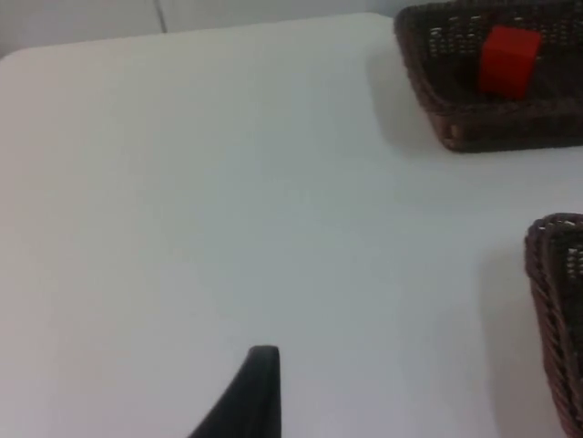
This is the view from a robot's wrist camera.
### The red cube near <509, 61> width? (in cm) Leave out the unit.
5.0

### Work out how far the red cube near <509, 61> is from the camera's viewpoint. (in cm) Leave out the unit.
55.7

